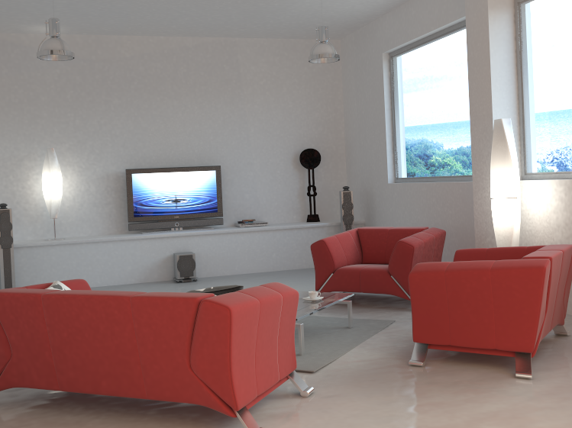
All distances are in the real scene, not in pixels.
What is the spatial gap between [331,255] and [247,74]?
4.29 metres

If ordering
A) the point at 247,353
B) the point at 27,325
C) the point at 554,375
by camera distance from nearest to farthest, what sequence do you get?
the point at 247,353 → the point at 27,325 → the point at 554,375

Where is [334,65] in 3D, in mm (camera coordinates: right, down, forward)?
(763, -2360, 10645)

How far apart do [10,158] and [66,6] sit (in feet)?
8.00

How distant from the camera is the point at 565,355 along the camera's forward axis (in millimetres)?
4742

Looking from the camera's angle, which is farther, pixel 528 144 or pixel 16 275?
pixel 16 275

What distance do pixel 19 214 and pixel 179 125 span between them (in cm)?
255

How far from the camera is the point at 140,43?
975cm

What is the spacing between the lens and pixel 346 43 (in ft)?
34.2

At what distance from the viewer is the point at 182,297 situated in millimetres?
3455

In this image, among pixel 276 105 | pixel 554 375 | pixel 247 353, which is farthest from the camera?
pixel 276 105

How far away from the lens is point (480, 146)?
6.81 meters

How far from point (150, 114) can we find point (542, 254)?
22.0ft

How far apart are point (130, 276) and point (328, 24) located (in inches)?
176

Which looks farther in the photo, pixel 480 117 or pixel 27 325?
pixel 480 117

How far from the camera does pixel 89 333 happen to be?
3733 millimetres

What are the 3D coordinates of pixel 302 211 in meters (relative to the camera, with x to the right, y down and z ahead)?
(0.26, -0.04, 10.57)

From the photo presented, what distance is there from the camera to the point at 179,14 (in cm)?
859

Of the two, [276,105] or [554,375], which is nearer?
[554,375]

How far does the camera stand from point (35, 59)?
368 inches

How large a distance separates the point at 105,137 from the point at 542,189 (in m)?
6.07

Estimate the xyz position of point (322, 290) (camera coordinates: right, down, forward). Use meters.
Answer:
(0.38, 0.79, 7.02)

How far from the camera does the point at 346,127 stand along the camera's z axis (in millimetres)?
10650
